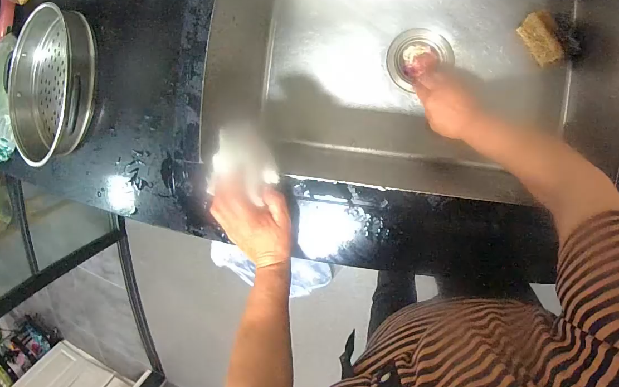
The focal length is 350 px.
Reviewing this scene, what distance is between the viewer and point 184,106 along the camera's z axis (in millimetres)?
437

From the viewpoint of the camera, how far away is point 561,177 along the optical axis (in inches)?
10.70

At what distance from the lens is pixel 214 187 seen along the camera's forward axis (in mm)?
426

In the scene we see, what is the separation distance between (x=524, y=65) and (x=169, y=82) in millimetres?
549

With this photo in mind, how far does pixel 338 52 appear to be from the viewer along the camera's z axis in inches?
23.12

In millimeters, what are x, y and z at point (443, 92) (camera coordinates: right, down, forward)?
(189, -147, 454)

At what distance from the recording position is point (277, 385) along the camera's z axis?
0.335 m

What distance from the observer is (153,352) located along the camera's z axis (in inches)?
64.67

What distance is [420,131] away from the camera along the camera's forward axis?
62.8 centimetres

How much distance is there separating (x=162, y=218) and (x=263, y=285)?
216 millimetres

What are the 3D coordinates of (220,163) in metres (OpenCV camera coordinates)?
(-0.112, -0.035, 0.418)

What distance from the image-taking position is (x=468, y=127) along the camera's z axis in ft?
1.346

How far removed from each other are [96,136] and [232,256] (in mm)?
318

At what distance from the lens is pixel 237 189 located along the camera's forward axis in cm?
39.8

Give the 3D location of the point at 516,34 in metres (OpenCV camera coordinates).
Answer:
(0.320, -0.261, 0.438)

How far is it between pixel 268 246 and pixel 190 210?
151mm
